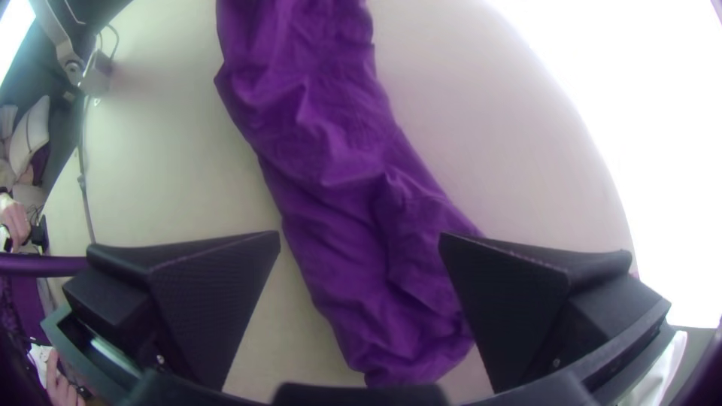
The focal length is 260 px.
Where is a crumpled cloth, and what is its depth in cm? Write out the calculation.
Location: (353, 211)
Edge pixels: (280, 211), (414, 151)
Apparent size = √((414 − 280)² + (211 − 151)²) = 147 px
True size ≈ 12.4 cm
Depth = focal length × true size / apparent size = 260 × 12.4 / 147 = 21.9 cm
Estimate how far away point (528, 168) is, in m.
0.261
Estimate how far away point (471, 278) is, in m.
0.077
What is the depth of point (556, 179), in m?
0.259
